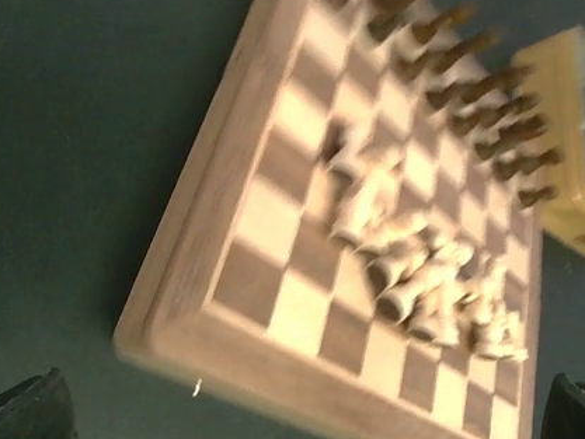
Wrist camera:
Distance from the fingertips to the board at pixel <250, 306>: 146 mm.
